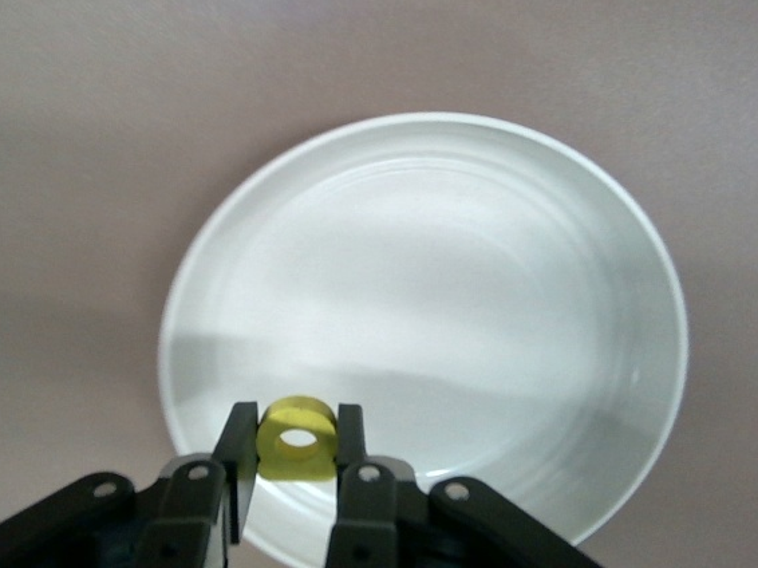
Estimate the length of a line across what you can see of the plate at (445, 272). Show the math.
Physical size ≈ 18.9 cm
Opposite edges: (189, 251), (686, 365)
Size in pixels = √((686 − 189)² + (365 − 251)²) = 510 px
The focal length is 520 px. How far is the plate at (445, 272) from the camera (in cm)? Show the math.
Depth = focal length × physical size / size in pixels = 520 × 18.9 / 510 = 19.3 cm
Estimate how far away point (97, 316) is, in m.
0.22
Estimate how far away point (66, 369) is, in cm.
22.3
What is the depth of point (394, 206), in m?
0.20
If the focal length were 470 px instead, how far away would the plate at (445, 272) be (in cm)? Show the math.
Depth = focal length × physical size / size in pixels = 470 × 18.9 / 510 = 17.4 cm
